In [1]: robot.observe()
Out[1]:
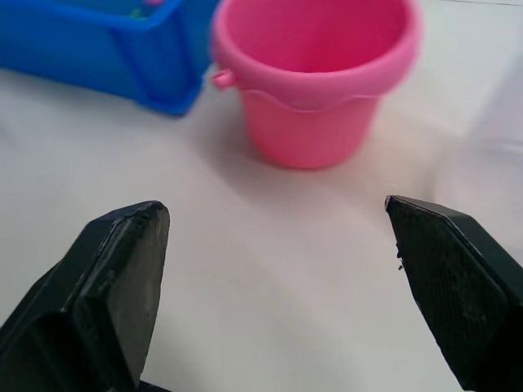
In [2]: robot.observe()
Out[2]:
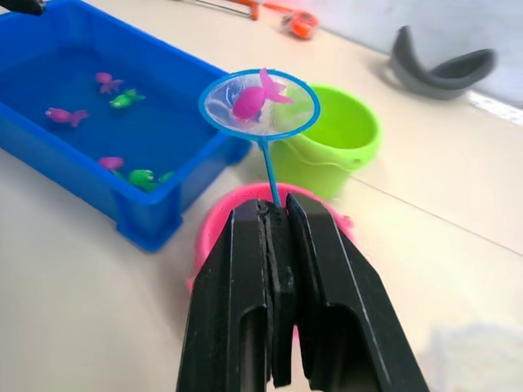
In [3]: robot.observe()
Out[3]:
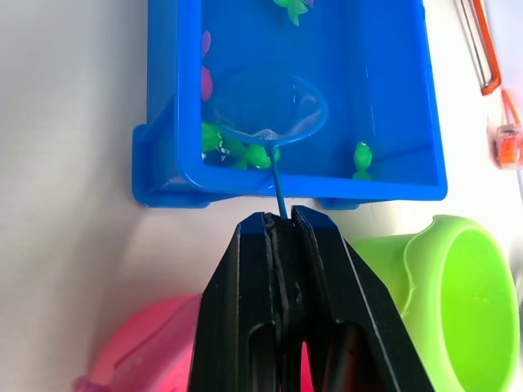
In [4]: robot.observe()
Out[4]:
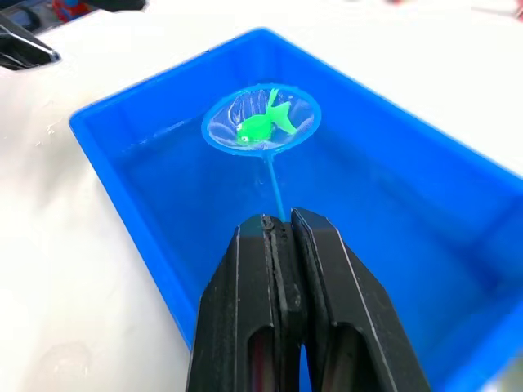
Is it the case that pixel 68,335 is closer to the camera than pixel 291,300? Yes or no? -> no
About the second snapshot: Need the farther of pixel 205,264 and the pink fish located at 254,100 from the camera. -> the pink fish located at 254,100
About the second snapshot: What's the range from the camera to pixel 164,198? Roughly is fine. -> 26 centimetres
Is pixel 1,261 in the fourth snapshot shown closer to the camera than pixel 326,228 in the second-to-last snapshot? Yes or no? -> no
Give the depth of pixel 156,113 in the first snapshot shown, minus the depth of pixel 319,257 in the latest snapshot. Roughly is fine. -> 23 centimetres
